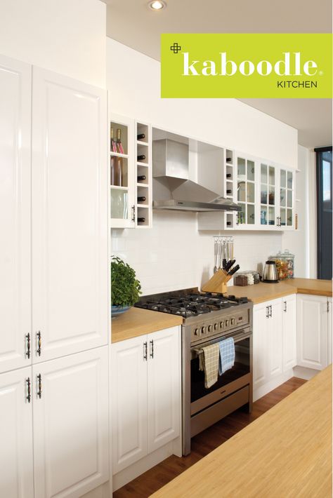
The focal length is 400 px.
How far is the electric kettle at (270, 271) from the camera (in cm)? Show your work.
Endpoints: (270, 260), (270, 282)
True size ≈ 25.0 cm
Apparent size = 282 − 260 = 22 px
Distance = focal length × true size / apparent size = 400 × 25.0 / 22 = 454.5 cm
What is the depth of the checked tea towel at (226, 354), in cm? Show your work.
Endpoints: (226, 338), (227, 371)
True size ≈ 23.9 cm
Apparent size = √((227 − 226)² + (371 − 338)²) = 33 px
Distance = focal length × true size / apparent size = 400 × 23.9 / 33 = 289.7 cm
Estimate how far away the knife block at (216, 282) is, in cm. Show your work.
Endpoints: (201, 290), (232, 275)
True size ≈ 31.1 cm
Apparent size = √((232 − 201)² + (290 − 275)²) = 34 px
Distance = focal length × true size / apparent size = 400 × 31.1 / 34 = 365.9 cm
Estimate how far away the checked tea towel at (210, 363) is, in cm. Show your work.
Endpoints: (209, 345), (209, 388)
True size ≈ 29.8 cm
Apparent size = 388 − 345 = 43 px
Distance = focal length × true size / apparent size = 400 × 29.8 / 43 = 277.2 cm
